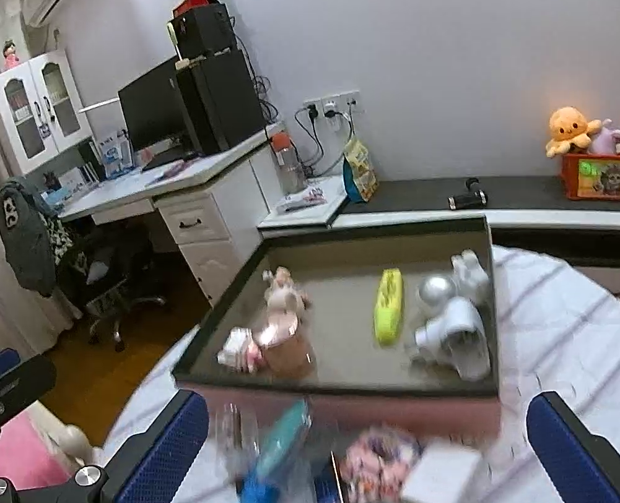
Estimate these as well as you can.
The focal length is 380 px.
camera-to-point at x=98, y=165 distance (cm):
229.1
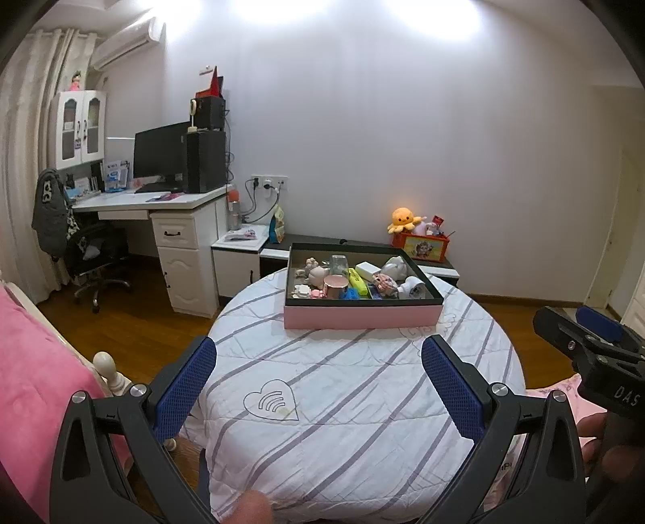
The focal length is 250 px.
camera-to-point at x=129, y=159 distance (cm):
154.5
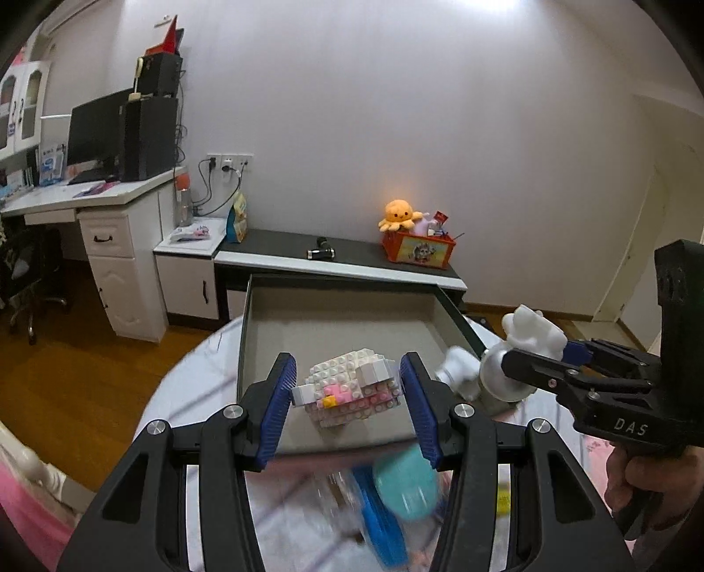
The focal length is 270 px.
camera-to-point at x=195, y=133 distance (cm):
103.8
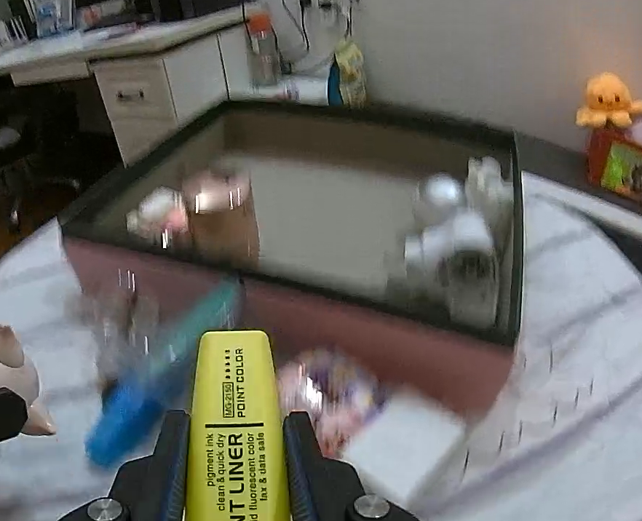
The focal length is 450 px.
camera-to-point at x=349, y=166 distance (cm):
40.6
